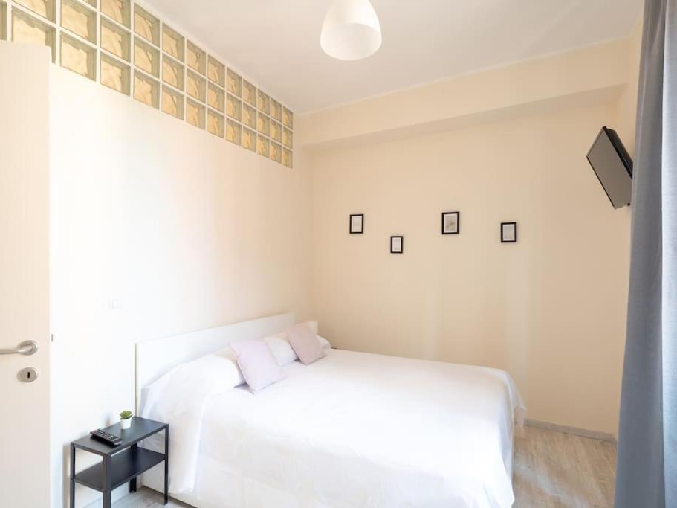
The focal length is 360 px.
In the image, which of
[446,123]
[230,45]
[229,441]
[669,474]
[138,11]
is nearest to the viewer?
[669,474]

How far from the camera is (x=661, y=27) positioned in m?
1.54

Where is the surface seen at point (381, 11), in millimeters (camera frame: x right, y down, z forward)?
(288, -1619, 2402)

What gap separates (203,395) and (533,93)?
3302 mm

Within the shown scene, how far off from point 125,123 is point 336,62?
1.70 metres

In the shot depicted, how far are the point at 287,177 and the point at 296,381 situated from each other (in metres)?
2.17

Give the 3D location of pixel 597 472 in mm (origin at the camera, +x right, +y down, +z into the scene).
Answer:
(1755, 1479, 2435)

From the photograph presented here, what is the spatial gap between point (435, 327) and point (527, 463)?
4.34 ft

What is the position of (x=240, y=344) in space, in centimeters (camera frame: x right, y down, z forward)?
(-68, 63, 250)

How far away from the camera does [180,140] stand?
2.64 metres

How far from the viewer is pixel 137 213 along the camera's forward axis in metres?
2.34

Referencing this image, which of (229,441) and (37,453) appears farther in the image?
(229,441)

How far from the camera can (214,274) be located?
292 centimetres

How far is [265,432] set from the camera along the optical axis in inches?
73.1

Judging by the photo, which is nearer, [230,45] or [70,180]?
[70,180]

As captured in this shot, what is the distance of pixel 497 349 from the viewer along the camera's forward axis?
3307 millimetres

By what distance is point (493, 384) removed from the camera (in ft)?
8.05

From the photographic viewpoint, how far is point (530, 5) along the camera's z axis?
7.66ft

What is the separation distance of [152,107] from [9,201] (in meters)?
1.20

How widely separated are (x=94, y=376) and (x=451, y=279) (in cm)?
294

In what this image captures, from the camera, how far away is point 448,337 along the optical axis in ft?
11.5

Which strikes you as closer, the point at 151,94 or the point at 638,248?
the point at 638,248

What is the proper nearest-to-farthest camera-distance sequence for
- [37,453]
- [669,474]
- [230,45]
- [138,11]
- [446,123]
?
[669,474] → [37,453] → [138,11] → [230,45] → [446,123]
